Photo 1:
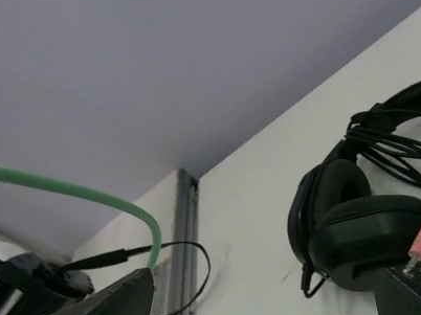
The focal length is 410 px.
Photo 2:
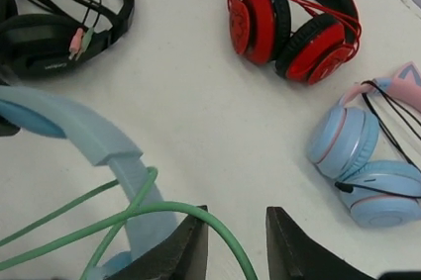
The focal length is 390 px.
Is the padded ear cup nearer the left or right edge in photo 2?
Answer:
right
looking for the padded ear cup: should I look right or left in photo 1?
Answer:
right
